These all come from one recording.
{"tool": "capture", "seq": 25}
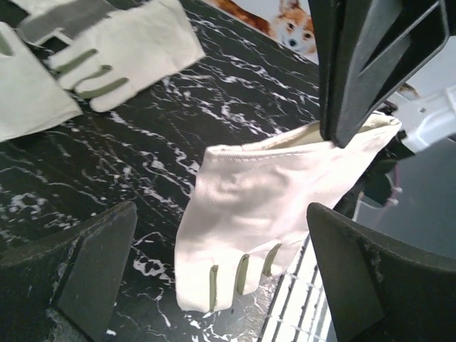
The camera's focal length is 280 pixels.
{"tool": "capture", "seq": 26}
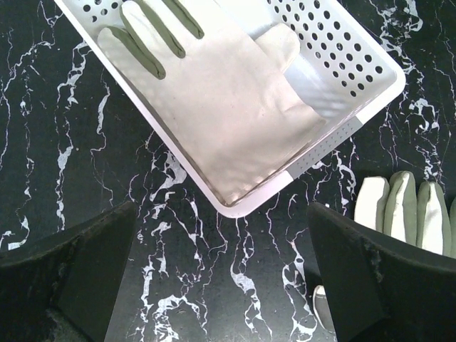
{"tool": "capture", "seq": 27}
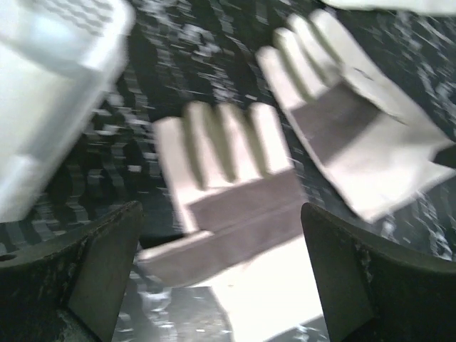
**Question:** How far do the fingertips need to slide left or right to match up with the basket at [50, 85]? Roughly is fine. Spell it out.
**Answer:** Fifteen centimetres to the left.

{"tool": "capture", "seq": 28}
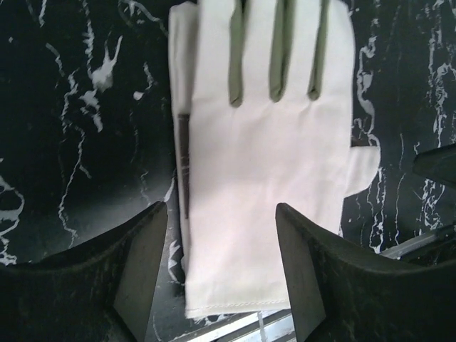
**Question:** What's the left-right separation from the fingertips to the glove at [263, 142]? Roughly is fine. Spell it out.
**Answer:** Three centimetres to the right.

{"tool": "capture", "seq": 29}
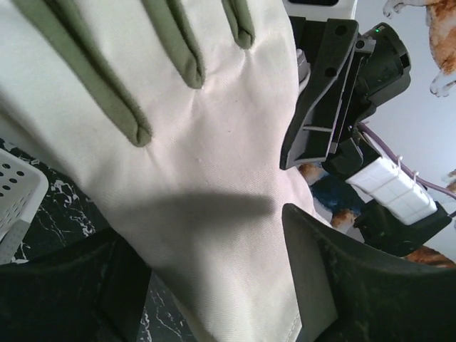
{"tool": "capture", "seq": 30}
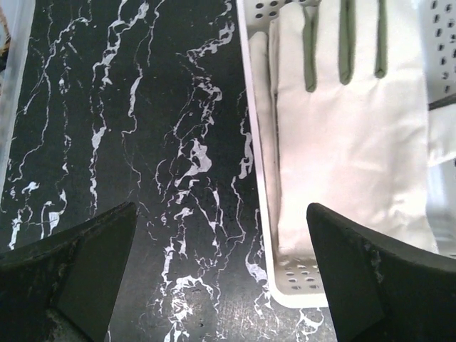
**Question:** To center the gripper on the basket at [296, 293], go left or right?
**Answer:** Right.

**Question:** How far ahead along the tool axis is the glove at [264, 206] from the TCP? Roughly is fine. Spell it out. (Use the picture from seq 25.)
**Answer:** One centimetre.

